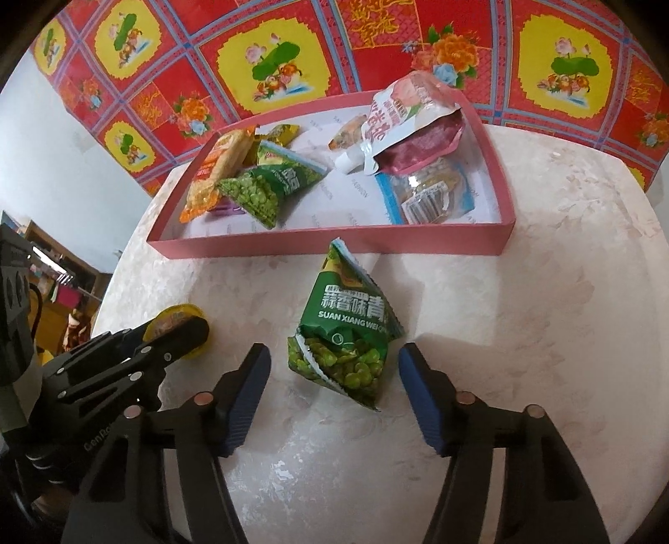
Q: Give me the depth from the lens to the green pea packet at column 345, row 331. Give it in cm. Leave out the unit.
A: 10.2
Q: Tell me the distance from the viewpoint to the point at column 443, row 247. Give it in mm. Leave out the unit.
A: 135
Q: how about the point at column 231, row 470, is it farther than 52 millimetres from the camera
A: Yep.
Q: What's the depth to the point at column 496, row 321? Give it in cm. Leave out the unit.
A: 11.7
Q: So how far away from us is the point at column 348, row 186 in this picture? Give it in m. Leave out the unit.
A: 0.186
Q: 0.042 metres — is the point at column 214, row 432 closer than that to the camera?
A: Nope.
